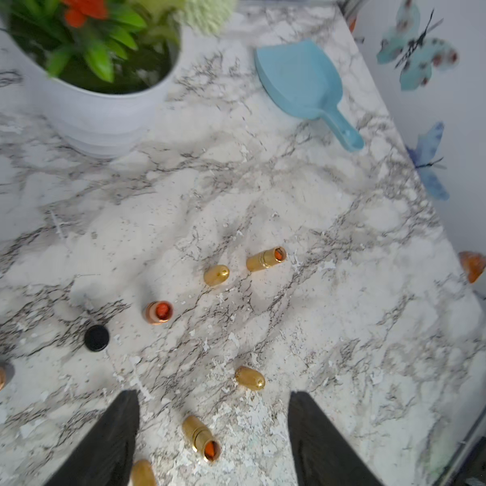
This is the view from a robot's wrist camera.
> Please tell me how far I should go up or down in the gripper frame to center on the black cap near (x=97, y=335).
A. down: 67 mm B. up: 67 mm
A
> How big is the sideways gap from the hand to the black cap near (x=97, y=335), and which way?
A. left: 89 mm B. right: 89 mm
A
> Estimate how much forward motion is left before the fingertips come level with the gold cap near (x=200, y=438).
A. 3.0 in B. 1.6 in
A
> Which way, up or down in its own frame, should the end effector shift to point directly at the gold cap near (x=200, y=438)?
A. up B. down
B
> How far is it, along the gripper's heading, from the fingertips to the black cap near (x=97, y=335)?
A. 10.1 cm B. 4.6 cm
A
